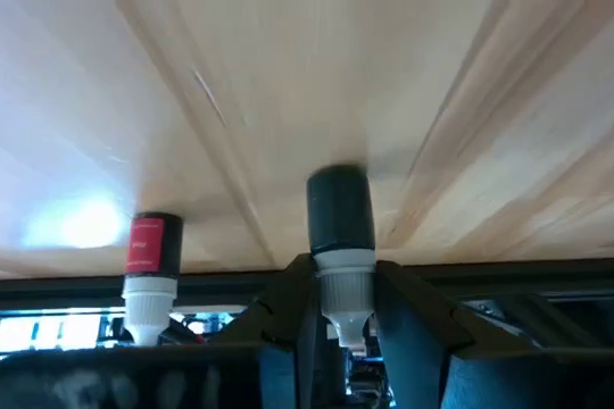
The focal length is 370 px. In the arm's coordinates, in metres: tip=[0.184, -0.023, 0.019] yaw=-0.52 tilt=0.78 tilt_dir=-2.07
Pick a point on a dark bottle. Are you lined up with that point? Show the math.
Dark bottle: at (340, 213)
Where the gripper would land if lowered straight down: (348, 272)
Offset right in the image: about -0.003 m
Offset up in the image: about 0.014 m
Image right, in the arm's axes = (cos(yaw), sin(yaw)) = (cos(-0.52), sin(-0.52)) = (0.868, -0.497)
Image up, in the arm's axes = (-sin(yaw), cos(yaw)) = (0.497, 0.868)
Move = offset right * image right + offset up * image up = -0.003 * (0.868, -0.497) + 0.014 * (0.497, 0.868) = (0.004, 0.014) m
New position = tip + move = (0.184, -0.023) + (0.004, 0.014) = (0.188, -0.009) m
Length of the move = sqrt(0.004^2 + 0.014^2) = 0.015 m
Lined up (within 0.02 m)? 0.015 < 0.02, so yes
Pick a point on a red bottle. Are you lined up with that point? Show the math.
Red bottle: at (154, 243)
Where the gripper would land if lowered straight down: (348, 272)
Offset right in the image: about -0.068 m
Offset up in the image: about -0.017 m, ignoring height (the point only appears above the landing spot because of the viewpoint)
Image right, in the arm's axes = (cos(yaw), sin(yaw)) = (cos(-0.52), sin(-0.52)) = (0.868, -0.497)
Image up, in the arm's axes = (-sin(yaw), cos(yaw)) = (0.497, 0.868)
Move = offset right * image right + offset up * image up = -0.068 * (0.868, -0.497) + (-0.017) * (0.497, 0.868) = (-0.067, 0.019) m
New position = tip + move = (0.184, -0.023) + (-0.067, 0.019) = (0.117, -0.004) m
Length of the move = sqrt((-0.067)^2 + 0.019^2) = 0.070 m
Lined up (within 0.02 m)? 0.070 >= 0.02, so no
